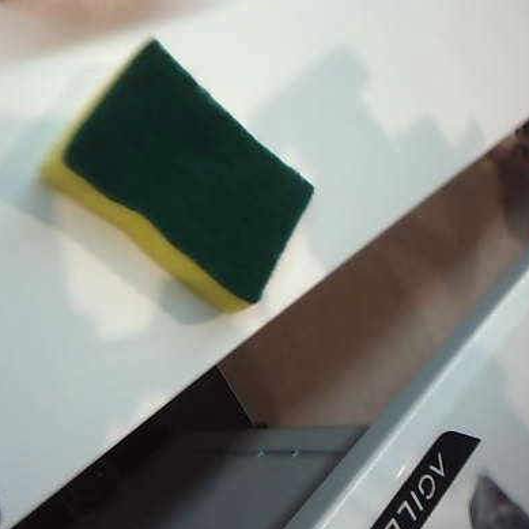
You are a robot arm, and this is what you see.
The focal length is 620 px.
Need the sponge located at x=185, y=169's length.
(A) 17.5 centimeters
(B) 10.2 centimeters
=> (B)
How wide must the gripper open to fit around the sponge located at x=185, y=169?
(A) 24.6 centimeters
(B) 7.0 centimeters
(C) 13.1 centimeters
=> (B)
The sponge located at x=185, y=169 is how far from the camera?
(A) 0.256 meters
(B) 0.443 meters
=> (A)
